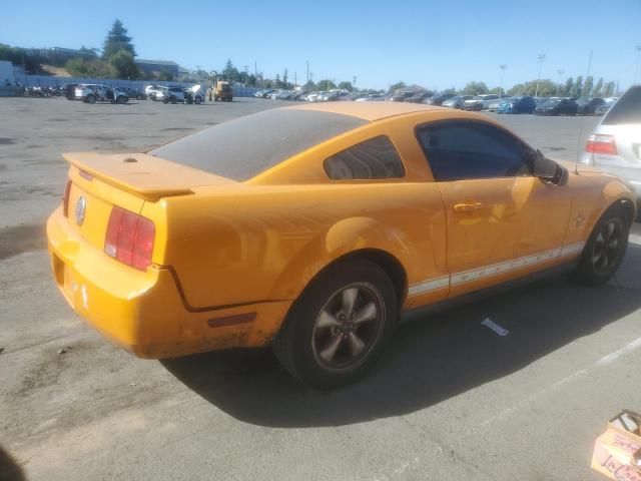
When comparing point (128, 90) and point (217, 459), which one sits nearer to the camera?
point (217, 459)

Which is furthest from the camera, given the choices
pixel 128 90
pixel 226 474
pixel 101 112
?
pixel 128 90

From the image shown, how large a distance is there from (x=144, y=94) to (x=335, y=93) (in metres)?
24.6

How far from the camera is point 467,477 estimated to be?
2.31 meters

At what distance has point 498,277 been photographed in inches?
142

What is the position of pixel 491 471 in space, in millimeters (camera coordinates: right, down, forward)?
(769, 1040, 2354)

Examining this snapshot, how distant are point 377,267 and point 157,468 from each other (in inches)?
57.6

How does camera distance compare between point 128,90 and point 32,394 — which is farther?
point 128,90

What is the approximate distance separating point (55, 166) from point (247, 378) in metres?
8.63

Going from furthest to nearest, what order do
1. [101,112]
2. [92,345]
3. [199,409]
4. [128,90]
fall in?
[128,90] → [101,112] → [92,345] → [199,409]

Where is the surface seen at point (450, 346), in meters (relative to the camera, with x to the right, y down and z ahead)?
(0.87, 0.71, 3.51)

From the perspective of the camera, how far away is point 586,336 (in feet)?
12.3

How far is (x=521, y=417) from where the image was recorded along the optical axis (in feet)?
9.02

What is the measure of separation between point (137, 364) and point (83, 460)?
32.8 inches

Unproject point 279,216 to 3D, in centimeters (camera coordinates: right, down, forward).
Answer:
(-19, -11, 247)

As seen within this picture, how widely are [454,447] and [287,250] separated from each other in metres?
1.23

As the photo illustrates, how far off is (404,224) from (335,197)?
18.5 inches

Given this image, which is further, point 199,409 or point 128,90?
point 128,90

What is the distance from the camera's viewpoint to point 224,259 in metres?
2.33

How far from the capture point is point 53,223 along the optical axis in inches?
122

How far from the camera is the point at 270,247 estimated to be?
244cm

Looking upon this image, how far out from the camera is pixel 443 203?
3.09 metres

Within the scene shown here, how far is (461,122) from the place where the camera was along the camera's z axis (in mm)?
3469
